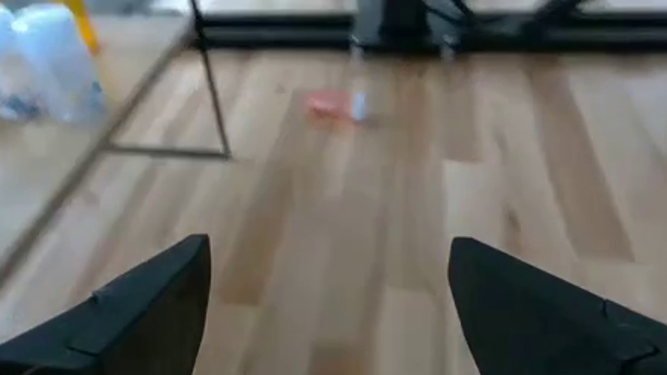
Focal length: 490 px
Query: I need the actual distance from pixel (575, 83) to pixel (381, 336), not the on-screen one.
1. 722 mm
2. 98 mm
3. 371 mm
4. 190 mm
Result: 3
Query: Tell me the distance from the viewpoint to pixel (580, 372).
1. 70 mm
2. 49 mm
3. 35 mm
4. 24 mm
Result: 1
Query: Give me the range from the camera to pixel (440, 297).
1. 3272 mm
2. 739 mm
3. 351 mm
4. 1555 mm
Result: 3
